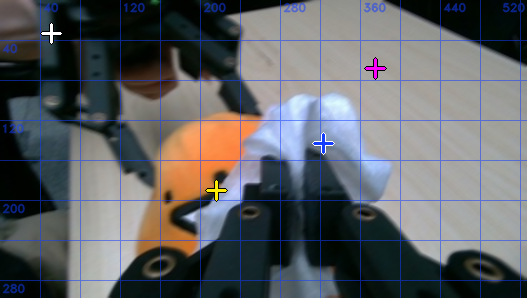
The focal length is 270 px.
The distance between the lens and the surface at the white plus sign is 5 inches.
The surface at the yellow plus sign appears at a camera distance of 4 inches.
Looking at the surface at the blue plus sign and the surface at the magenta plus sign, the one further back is the surface at the magenta plus sign.
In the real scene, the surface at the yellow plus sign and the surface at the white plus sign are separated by 5 inches, point to point.
